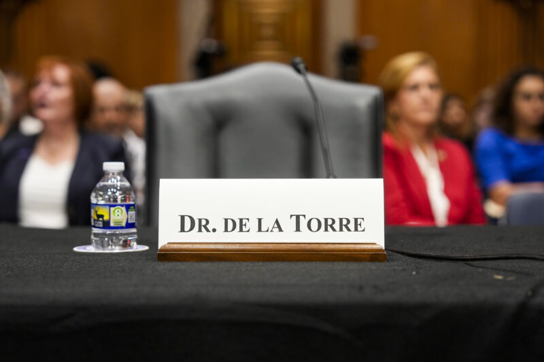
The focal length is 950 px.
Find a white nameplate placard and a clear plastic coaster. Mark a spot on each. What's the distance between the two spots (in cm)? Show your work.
White nameplate placard: pixel (270, 211), depth ≈ 132.8 cm
Clear plastic coaster: pixel (109, 251), depth ≈ 142.0 cm
Difference in the image plane ≈ 24.9 cm
Depth difference = 142.0 - 132.8 = 9.2 cm
Distance = √(difference in the image plane² + depth difference²) = √(24.9² + 9.2²) = 26.5 cm
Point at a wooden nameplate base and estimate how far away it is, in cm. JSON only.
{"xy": [269, 252], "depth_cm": 131.0}
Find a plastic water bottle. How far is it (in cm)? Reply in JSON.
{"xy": [113, 210], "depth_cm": 139.6}
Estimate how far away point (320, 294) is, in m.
1.124
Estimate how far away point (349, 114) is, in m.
2.032
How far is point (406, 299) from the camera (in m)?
1.119
